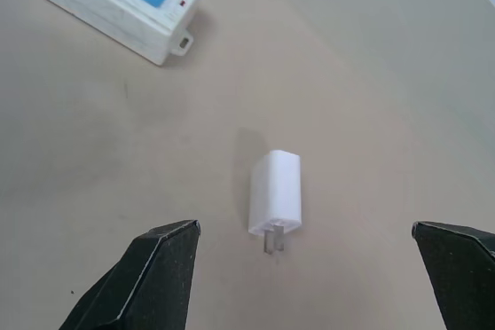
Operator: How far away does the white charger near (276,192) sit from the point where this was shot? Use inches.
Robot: 8 in or so.
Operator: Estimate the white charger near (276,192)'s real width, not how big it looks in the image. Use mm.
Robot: 34 mm wide.
